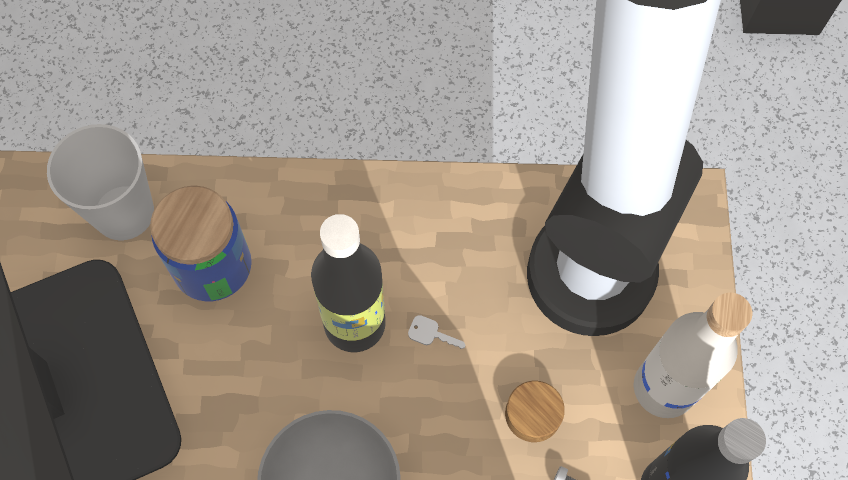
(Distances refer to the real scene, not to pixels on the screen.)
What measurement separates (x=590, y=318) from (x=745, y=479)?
0.22 metres

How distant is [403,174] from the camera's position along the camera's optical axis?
1098 millimetres

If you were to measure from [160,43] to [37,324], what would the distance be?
49.69 inches

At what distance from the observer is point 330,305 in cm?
90.4

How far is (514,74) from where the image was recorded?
7.084 ft

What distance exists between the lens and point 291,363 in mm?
1022

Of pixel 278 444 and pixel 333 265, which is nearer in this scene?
pixel 333 265

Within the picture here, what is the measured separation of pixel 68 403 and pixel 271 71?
126.1 cm

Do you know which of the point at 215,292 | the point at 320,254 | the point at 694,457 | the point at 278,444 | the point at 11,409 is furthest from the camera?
the point at 215,292

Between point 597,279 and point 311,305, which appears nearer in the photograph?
point 597,279

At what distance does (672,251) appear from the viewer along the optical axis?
1.07 metres

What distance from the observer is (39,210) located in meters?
1.08

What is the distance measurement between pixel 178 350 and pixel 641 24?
0.59 m

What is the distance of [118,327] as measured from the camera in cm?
102.4

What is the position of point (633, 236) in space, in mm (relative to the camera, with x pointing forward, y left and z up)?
(825, -162, 3)

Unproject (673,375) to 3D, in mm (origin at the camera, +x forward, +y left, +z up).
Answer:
(896, -209, -113)

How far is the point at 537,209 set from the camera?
1084mm
